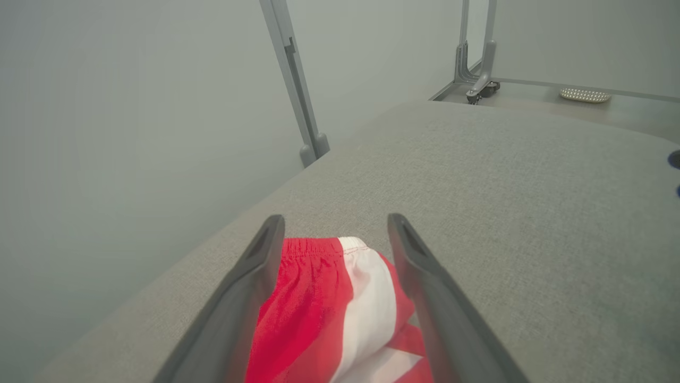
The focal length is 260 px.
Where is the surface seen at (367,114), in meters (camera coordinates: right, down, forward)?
(0.095, -0.297, 0.871)

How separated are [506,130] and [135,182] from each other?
2.087 ft

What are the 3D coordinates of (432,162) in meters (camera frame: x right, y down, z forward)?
(0.124, -0.055, 0.350)

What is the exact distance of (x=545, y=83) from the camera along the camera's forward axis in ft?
3.228

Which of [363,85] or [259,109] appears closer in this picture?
[259,109]

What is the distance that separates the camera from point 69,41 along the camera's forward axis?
0.350m

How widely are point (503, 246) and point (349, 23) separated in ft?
2.287

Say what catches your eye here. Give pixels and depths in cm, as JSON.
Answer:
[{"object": "garment", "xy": [329, 303], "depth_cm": 14.0}]

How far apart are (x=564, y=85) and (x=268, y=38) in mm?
1077

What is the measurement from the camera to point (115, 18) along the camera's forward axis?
14.86 inches

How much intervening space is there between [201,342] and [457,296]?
0.062 meters

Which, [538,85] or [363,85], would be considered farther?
[538,85]

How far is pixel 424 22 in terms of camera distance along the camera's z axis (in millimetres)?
901

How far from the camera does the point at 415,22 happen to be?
0.864 metres

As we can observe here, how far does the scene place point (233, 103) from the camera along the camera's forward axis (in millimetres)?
555

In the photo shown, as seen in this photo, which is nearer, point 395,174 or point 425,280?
point 425,280

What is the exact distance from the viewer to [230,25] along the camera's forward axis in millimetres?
499

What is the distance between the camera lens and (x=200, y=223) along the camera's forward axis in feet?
1.939
